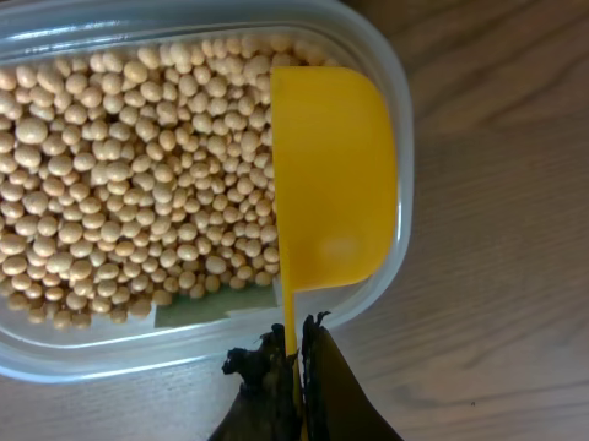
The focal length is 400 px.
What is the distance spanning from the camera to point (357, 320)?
0.831 feet

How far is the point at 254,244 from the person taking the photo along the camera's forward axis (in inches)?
6.21

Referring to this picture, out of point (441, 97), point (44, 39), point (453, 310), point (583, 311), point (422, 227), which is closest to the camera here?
point (44, 39)

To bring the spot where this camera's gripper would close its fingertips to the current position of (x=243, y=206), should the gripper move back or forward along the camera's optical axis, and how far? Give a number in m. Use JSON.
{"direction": "forward", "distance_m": 0.058}

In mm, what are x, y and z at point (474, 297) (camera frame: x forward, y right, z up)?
(263, 118, -50)

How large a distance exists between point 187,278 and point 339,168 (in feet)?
0.276

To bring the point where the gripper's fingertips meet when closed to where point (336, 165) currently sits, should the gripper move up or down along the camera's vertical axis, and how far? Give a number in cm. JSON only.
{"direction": "up", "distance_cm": 4.8}

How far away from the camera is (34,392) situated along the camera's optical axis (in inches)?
9.13

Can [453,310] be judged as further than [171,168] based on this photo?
Yes

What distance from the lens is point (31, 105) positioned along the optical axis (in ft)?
0.392

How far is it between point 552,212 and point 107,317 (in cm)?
25.1

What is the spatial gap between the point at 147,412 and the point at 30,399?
2.72 inches

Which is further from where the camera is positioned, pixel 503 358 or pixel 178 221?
pixel 503 358

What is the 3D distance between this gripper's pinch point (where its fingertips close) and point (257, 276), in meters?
0.069

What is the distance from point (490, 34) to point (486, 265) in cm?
13.6

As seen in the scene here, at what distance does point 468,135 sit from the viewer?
0.211 meters

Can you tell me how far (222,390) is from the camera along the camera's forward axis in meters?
0.259

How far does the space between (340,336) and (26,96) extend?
0.689 ft

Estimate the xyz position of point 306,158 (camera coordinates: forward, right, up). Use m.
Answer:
(0.099, 0.003, 0.015)

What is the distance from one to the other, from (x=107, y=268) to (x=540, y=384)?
33.6 cm

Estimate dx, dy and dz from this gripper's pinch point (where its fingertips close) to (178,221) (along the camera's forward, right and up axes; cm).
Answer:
(5.4, -4.1, 3.4)

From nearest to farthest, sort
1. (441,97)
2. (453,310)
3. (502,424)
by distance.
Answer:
(441,97)
(453,310)
(502,424)

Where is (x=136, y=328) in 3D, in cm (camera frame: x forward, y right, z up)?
(15.0, -6.0, -4.1)

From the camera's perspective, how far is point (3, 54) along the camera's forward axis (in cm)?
10.2

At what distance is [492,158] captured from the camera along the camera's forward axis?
8.66 inches

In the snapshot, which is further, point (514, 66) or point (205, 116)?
point (514, 66)

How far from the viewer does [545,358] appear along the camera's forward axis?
30.6 cm
